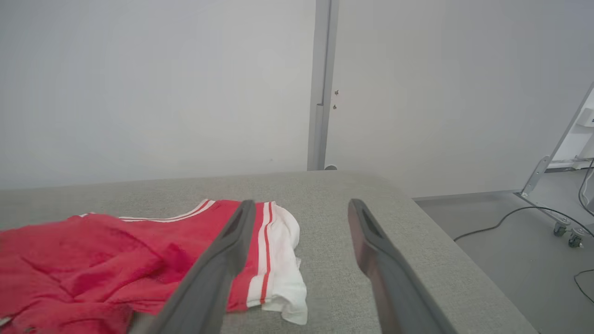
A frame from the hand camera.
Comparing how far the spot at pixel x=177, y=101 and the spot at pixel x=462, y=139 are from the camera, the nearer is the spot at pixel x=177, y=101.
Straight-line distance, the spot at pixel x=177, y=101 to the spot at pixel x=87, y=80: 176 mm.
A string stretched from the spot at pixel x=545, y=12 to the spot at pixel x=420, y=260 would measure 920 mm.
